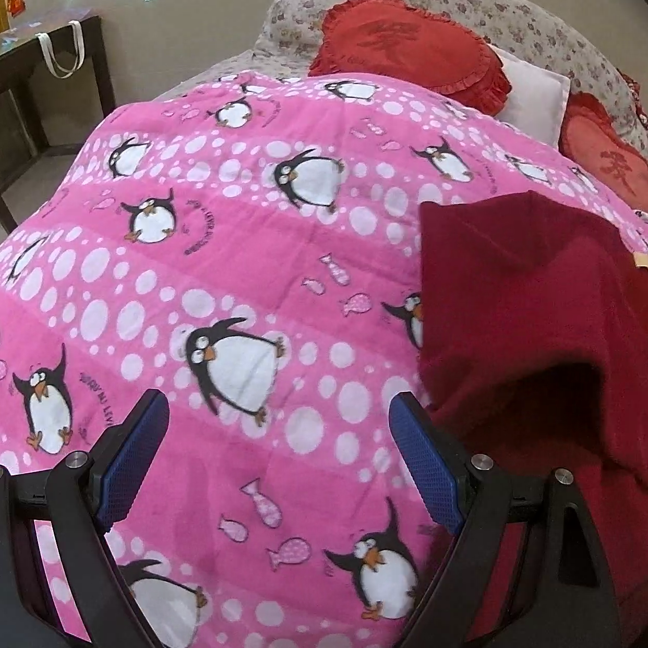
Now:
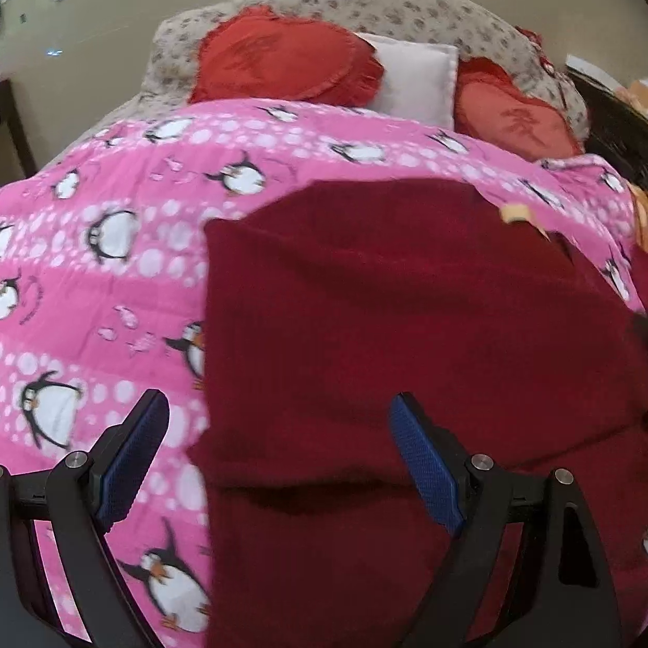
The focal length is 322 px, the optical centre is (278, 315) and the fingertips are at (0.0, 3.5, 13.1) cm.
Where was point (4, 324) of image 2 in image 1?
[158, 249]
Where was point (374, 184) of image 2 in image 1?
[565, 208]
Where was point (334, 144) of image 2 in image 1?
[506, 154]
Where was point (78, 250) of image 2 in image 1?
[260, 186]
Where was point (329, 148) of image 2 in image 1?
[504, 157]
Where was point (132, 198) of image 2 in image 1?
[337, 147]
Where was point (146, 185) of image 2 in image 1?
[349, 139]
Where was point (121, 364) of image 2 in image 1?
[334, 323]
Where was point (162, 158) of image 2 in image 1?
[360, 118]
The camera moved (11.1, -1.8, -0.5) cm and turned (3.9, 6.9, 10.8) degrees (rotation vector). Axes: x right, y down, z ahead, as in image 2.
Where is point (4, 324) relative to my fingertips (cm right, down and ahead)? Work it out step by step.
Match in image 1: (158, 249)
Lens distortion: too large to triangulate
Depth by eye ≈ 18.4 cm
Right of the camera ≈ -21.4 cm
Down from the camera ≈ 0.7 cm
From the fingertips = (right, down, depth) − fingertips = (-21.4, 0.7, 18.4) − (0.0, 3.5, 13.1) = (-21.4, -2.8, 5.3) cm
Between the fingers? no
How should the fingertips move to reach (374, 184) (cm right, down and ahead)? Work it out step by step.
Match in image 1: (565, 208)
Lens distortion: too large to triangulate
Depth by eye ≈ 19.7 cm
Right of the camera ≈ 6.5 cm
Down from the camera ≈ -8.8 cm
From the fingertips = (right, down, depth) − fingertips = (6.5, -8.8, 19.7) − (0.0, 3.5, 13.1) = (6.5, -12.3, 6.6) cm
Between the fingers? no
